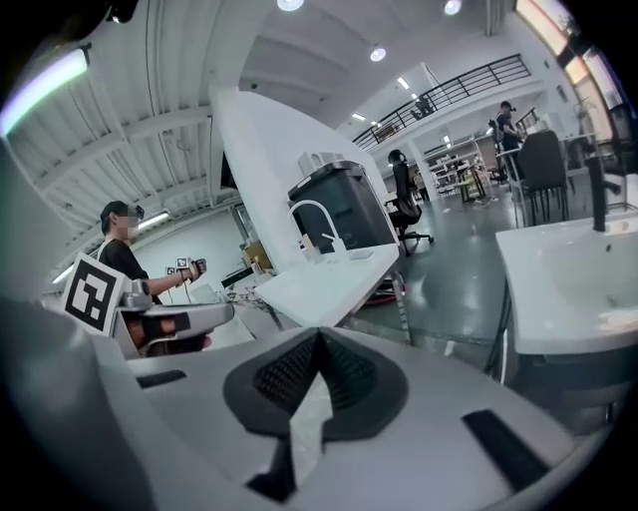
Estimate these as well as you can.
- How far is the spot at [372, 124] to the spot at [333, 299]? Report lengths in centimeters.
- Approx. 665.0 centimeters
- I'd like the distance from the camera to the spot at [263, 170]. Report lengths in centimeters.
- Approx. 101.4 centimeters
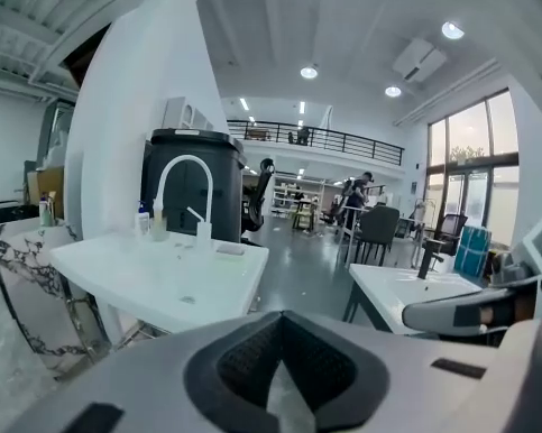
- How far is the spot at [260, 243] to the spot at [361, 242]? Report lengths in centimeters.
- Approx. 140.0 centimeters
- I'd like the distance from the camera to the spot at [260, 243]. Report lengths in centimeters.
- Approx. 249.0 centimeters
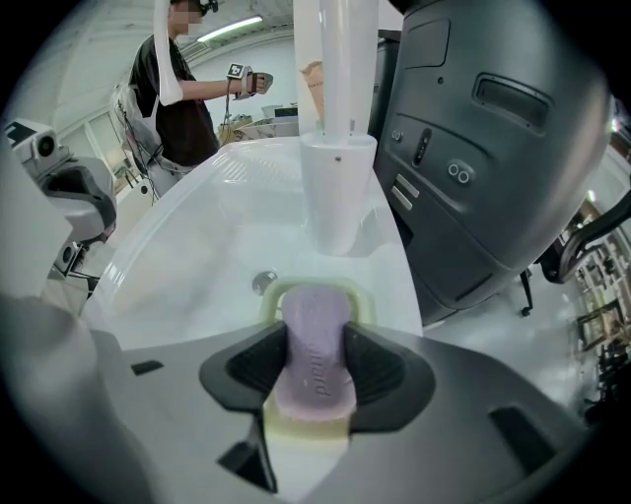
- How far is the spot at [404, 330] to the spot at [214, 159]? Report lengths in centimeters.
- Approx. 57.1 centimeters
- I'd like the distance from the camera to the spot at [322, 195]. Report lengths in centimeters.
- Approx. 10.6 centimeters
